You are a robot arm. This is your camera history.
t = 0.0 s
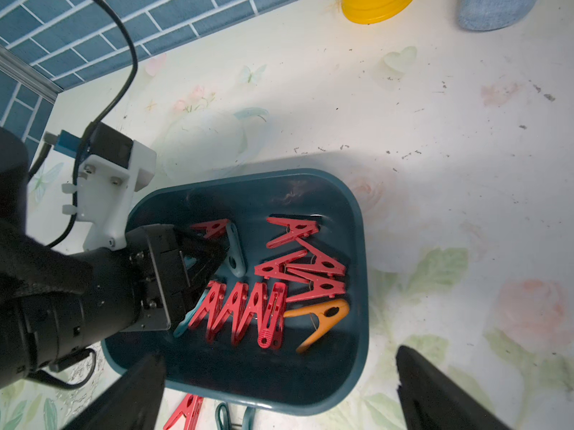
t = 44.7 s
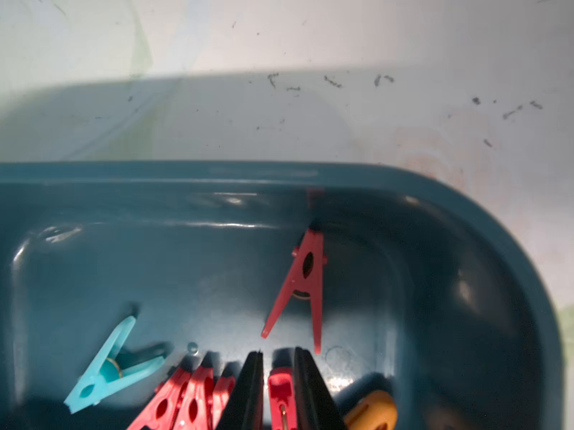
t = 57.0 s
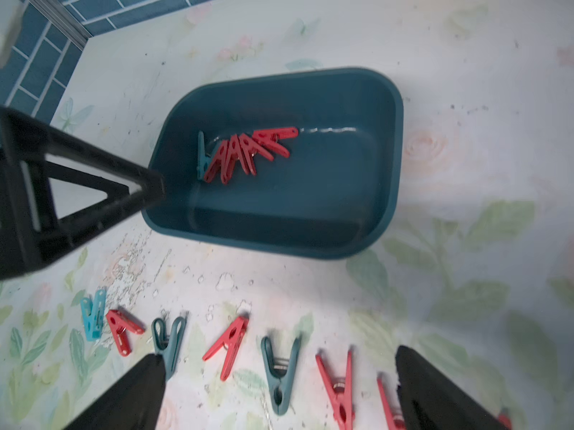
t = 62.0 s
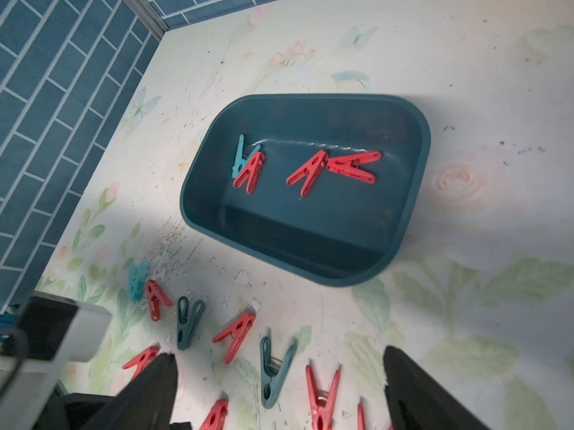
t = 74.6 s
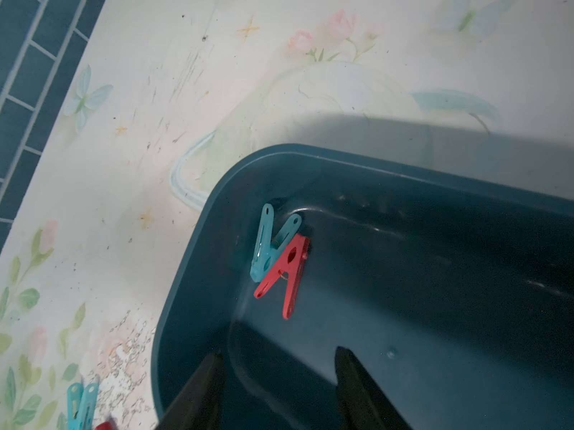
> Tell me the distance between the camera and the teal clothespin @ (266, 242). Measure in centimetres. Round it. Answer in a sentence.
It's 18 cm away.
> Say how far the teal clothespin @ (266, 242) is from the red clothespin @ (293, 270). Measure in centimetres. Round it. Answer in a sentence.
They're about 3 cm apart.
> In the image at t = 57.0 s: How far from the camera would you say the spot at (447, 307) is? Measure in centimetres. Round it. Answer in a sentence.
I'd say 20 cm.
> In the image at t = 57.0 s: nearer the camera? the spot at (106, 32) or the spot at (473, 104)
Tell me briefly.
The spot at (473, 104), it seems.
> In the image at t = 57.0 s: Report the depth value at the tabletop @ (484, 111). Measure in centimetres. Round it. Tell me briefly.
Depth: 25 cm.
